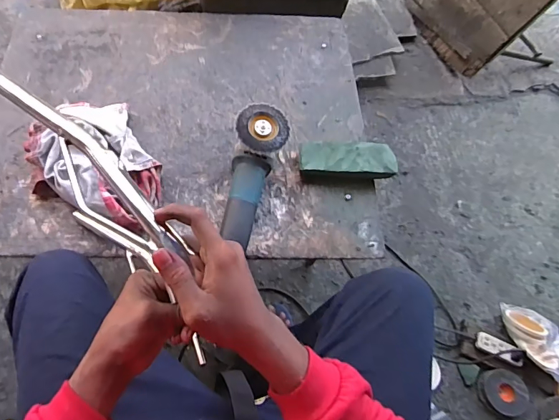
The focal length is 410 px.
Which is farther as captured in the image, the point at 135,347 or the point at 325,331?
the point at 325,331

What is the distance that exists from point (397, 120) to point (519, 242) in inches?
20.19

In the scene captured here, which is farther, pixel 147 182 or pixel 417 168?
pixel 417 168

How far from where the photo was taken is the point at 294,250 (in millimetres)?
732

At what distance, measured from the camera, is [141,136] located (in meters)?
0.763

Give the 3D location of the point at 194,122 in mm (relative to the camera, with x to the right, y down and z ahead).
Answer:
(-173, -176, 802)

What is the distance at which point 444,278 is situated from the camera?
4.003 feet

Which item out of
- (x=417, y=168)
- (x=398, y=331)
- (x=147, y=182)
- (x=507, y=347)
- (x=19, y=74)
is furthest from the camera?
(x=417, y=168)

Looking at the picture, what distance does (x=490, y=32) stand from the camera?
1380mm

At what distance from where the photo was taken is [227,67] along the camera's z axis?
86.6cm

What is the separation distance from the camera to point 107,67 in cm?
82.0

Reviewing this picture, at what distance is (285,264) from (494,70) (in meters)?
1.057

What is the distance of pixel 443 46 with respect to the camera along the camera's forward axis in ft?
4.968

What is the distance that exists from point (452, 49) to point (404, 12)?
24.2 centimetres

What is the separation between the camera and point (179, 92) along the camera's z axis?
2.712 ft

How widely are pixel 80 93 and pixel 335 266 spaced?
78.1cm

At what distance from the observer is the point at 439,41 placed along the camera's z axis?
151.7cm

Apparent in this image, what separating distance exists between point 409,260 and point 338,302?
590 mm

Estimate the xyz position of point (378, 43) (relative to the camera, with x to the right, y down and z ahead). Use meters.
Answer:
(0.339, -0.581, 1.440)

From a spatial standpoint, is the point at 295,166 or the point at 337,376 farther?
the point at 295,166

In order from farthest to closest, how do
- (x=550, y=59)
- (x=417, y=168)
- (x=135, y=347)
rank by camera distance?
1. (x=550, y=59)
2. (x=417, y=168)
3. (x=135, y=347)

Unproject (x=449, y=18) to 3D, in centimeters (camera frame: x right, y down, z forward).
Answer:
(58.9, -67.5, 147.6)

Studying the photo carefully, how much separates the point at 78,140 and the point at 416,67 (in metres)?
1.344
